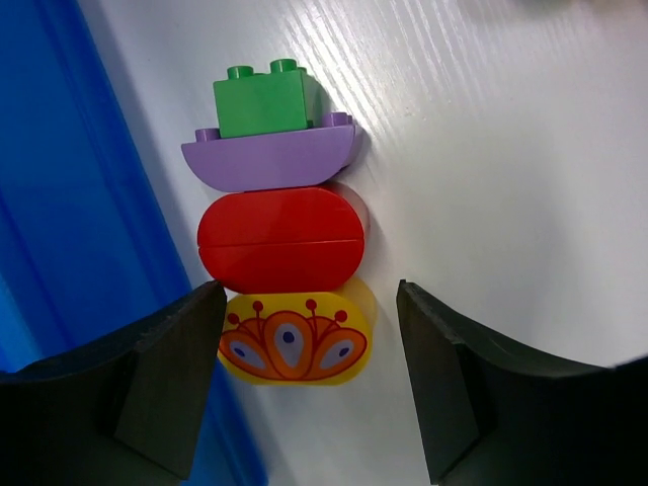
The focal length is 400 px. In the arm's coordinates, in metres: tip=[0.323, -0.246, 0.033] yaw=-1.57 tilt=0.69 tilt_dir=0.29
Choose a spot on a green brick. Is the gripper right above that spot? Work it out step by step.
Green brick: at (257, 103)
Where the gripper would land: (309, 292)
Error right in the image ≈ -0.016 m
Error up in the image ≈ 0.067 m
Image right, in the arm's axes = (cos(yaw), sin(yaw)) = (cos(-1.57), sin(-1.57)) = (0.001, -1.000)
Image up, in the arm's axes = (-sin(yaw), cos(yaw)) = (1.000, 0.001)
Move = error right × image right + error up × image up = -0.016 × (0.001, -1.000) + 0.067 × (1.000, 0.001) = (0.067, 0.016) m
Goal = tip + move = (0.323, -0.246) + (0.067, 0.016) = (0.390, -0.230) m
Distance to move = √(0.067² + 0.016²) = 0.069 m
Lined up (within 0.02 m)? 0.069 ≥ 0.02, so no
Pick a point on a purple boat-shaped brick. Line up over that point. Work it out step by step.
Purple boat-shaped brick: at (302, 157)
Where the gripper would land: (309, 292)
Error right in the image ≈ -0.001 m
Error up in the image ≈ 0.049 m
Image right, in the arm's axes = (cos(yaw), sin(yaw)) = (cos(-1.57), sin(-1.57)) = (0.001, -1.000)
Image up, in the arm's axes = (-sin(yaw), cos(yaw)) = (1.000, 0.001)
Move = error right × image right + error up × image up = -0.001 × (0.001, -1.000) + 0.049 × (1.000, 0.001) = (0.049, 0.001) m
Goal = tip + move = (0.323, -0.246) + (0.049, 0.001) = (0.372, -0.245) m
Distance to move = √(0.049² + 0.001²) = 0.049 m
Lined up before the move (within 0.02 m)? 0.049 ≥ 0.02, so no
